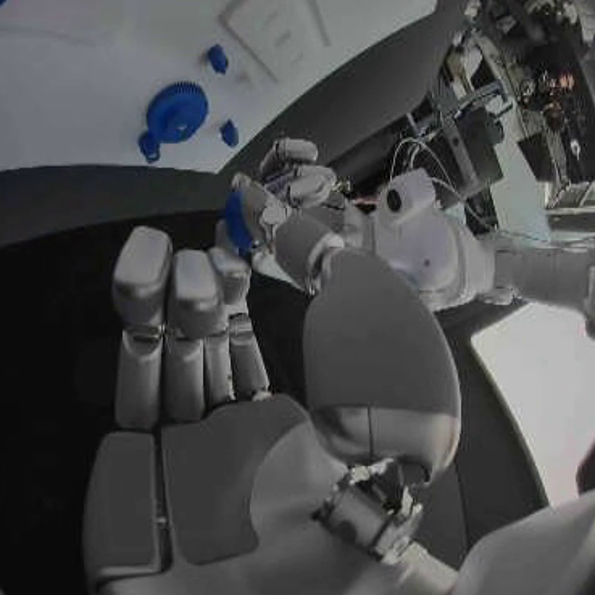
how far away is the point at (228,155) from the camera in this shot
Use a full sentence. Measured from the camera, the point at (228,155) is 29.5 centimeters away.
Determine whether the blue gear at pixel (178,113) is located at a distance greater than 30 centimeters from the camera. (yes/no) No
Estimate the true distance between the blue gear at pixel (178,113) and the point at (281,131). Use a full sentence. The straight-line distance between the blue gear at pixel (178,113) and the point at (281,131) is 22.1 centimeters.
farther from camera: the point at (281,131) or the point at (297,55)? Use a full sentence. Of the point at (281,131) and the point at (297,55), the more remote from the camera is the point at (281,131).
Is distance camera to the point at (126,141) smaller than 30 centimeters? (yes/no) Yes
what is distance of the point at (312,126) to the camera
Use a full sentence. The point at (312,126) appears at a camera distance of 36.0 centimeters.
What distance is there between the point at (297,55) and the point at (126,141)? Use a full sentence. The estimated distance from the point at (126,141) to the point at (297,55) is 18.7 centimeters.
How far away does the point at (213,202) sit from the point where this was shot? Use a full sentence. The distance from the camera to the point at (213,202) is 45.1 centimeters.
